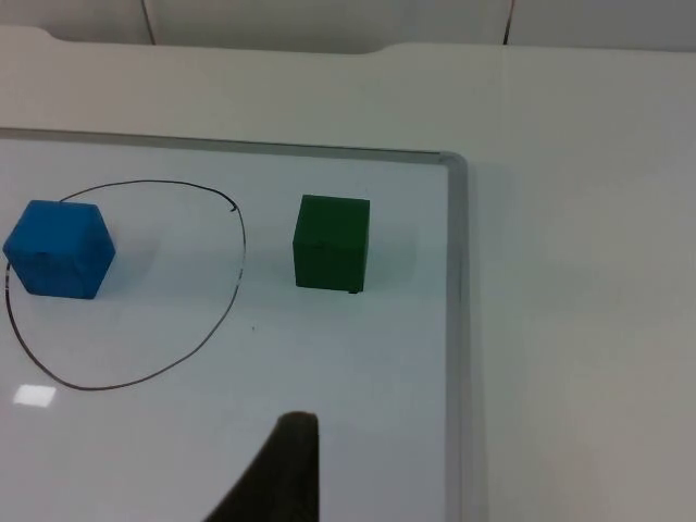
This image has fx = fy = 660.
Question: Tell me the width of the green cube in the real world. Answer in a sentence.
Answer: The true width of the green cube is 50 mm.

